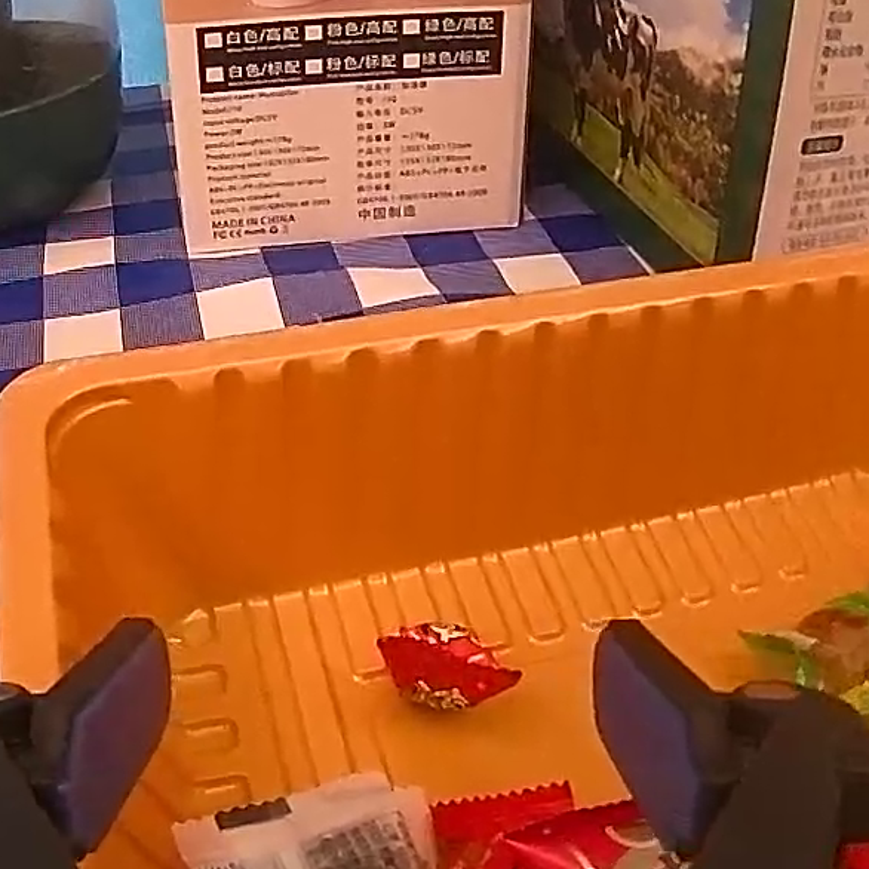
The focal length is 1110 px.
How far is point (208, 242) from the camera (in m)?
0.423
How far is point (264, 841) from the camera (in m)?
0.193
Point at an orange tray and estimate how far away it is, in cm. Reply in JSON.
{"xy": [536, 384], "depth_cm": 27.3}
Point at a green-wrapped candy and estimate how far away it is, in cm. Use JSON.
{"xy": [840, 636], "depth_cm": 26.0}
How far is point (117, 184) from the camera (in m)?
0.462
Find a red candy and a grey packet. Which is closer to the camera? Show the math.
Red candy: pixel (447, 669), depth ≈ 25.1 cm
Grey packet: pixel (321, 866), depth ≈ 19.1 cm
Comparison: 19.1 < 25.1
Closer: grey packet
